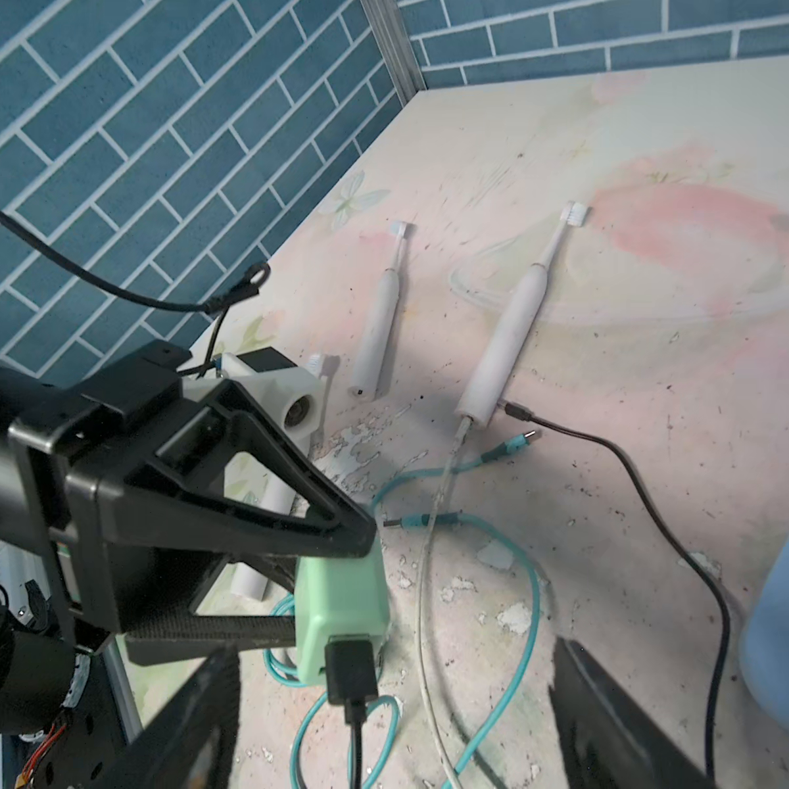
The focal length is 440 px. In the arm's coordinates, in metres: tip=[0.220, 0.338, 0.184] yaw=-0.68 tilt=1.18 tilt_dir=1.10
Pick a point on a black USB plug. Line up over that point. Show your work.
Black USB plug: at (352, 667)
Spot straight below the gripper: (548, 731)
Error right in the image ≈ -0.030 m
Error up in the image ≈ 0.007 m
Image right, in the arm's axes = (cos(yaw), sin(yaw)) = (cos(-0.68), sin(-0.68)) = (0.778, -0.629)
Image up, in the arm's axes = (-sin(yaw), cos(yaw)) = (0.629, 0.778)
Move = error right * image right + error up * image up = -0.030 * (0.778, -0.629) + 0.007 * (0.629, 0.778) = (-0.019, 0.024) m
Target = tip + move = (0.220, 0.338) + (-0.019, 0.024) = (0.201, 0.362) m
Length of the move = sqrt((-0.019)^2 + 0.024^2) = 0.031 m
Already lined up (within 0.02 m)? 0.031 >= 0.02, so no
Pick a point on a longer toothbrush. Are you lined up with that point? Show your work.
Longer toothbrush: at (505, 334)
Spot straight below the gripper: (548, 731)
Error right in the image ≈ 0.022 m (measured parallel to the ground, though from here the point appears left of the landing spot)
Error up in the image ≈ 0.226 m
Image right, in the arm's axes = (cos(yaw), sin(yaw)) = (cos(-0.68), sin(-0.68)) = (0.778, -0.629)
Image up, in the arm's axes = (-sin(yaw), cos(yaw)) = (0.629, 0.778)
Move = error right * image right + error up * image up = 0.022 * (0.778, -0.629) + 0.226 * (0.629, 0.778) = (0.159, 0.162) m
Target = tip + move = (0.220, 0.338) + (0.159, 0.162) = (0.379, 0.500) m
Length of the move = sqrt(0.159^2 + 0.162^2) = 0.227 m
Lined up (within 0.02 m)? 0.227 >= 0.02, so no
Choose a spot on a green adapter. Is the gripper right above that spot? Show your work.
Green adapter: at (344, 609)
Spot straight below the gripper: (548, 731)
Error right in the image ≈ -0.030 m
Error up in the image ≈ 0.022 m
Image right, in the arm's axes = (cos(yaw), sin(yaw)) = (cos(-0.68), sin(-0.68)) = (0.778, -0.629)
Image up, in the arm's axes = (-sin(yaw), cos(yaw)) = (0.629, 0.778)
Move = error right * image right + error up * image up = -0.030 * (0.778, -0.629) + 0.022 * (0.629, 0.778) = (-0.010, 0.036) m
Target = tip + move = (0.220, 0.338) + (-0.010, 0.036) = (0.210, 0.374) m
Length of the move = sqrt((-0.010)^2 + 0.036^2) = 0.037 m
Lined up (within 0.02 m)? 0.037 >= 0.02, so no
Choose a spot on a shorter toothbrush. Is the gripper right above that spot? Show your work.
Shorter toothbrush: at (380, 321)
Spot straight below the gripper: (548, 731)
Error right in the image ≈ -0.086 m
Error up in the image ≈ 0.298 m
Image right, in the arm's axes = (cos(yaw), sin(yaw)) = (cos(-0.68), sin(-0.68)) = (0.778, -0.629)
Image up, in the arm's axes = (-sin(yaw), cos(yaw)) = (0.629, 0.778)
Move = error right * image right + error up * image up = -0.086 * (0.778, -0.629) + 0.298 * (0.629, 0.778) = (0.121, 0.286) m
Target = tip + move = (0.220, 0.338) + (0.121, 0.286) = (0.341, 0.624) m
Length of the move = sqrt(0.121^2 + 0.286^2) = 0.311 m
Lined up (within 0.02 m)? 0.311 >= 0.02, so no
